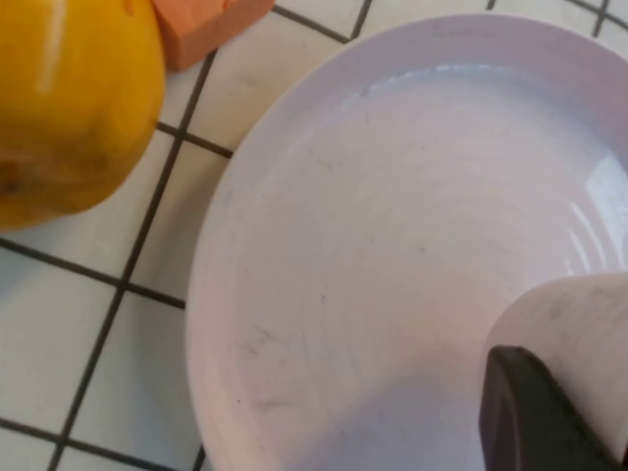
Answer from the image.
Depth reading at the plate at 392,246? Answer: About 19.2 cm
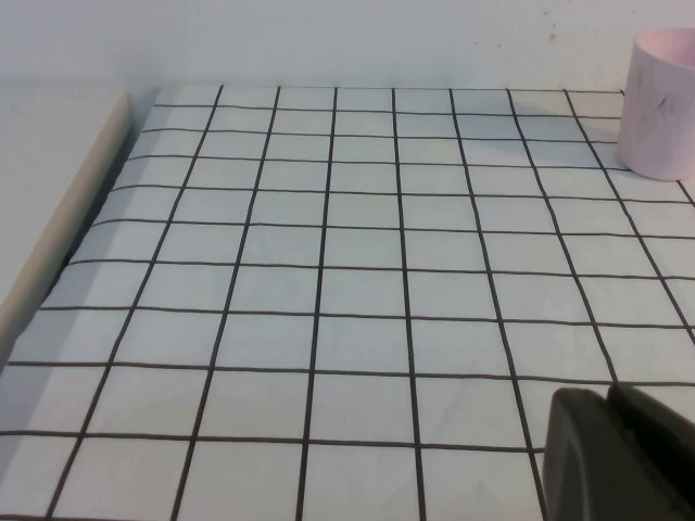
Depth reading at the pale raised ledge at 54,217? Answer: About 43.6 cm
